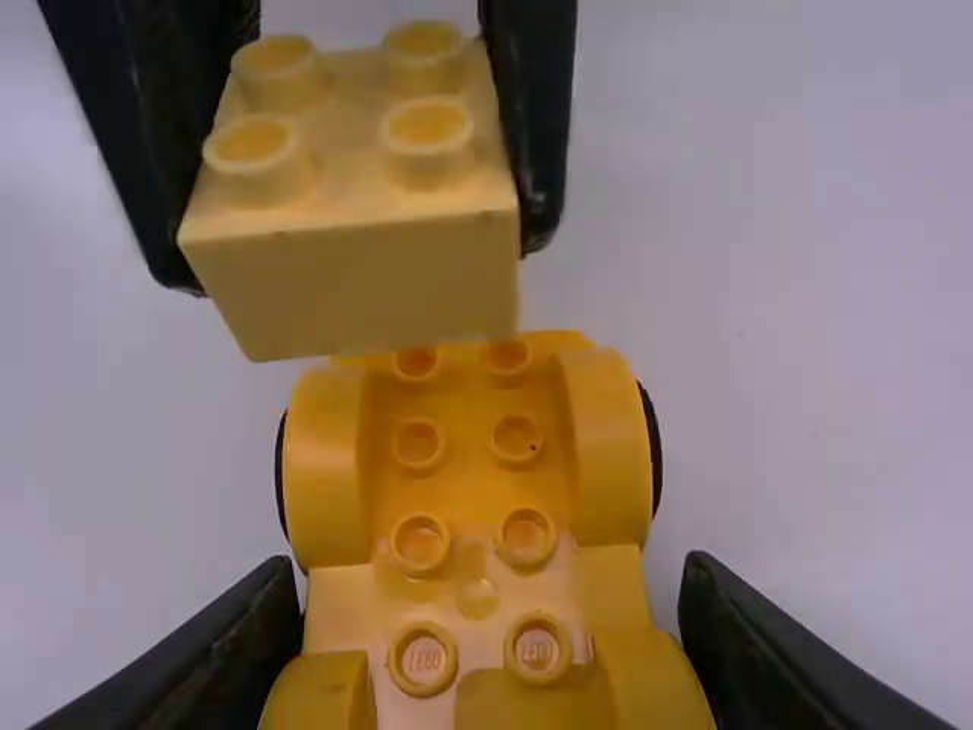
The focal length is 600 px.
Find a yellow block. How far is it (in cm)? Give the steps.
Pixel: (353, 219)
Endpoints: (189, 206), (511, 176)
Span in pixels = sqrt((511 - 189)^2 + (206 - 176)^2) = 323 px
Real span ≈ 3.3 cm
Depth = focal length * real span / span in pixels = 600 * 3.3 / 323 = 6.1 cm
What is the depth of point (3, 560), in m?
0.123
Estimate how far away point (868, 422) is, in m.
0.129
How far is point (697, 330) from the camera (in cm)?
14.2
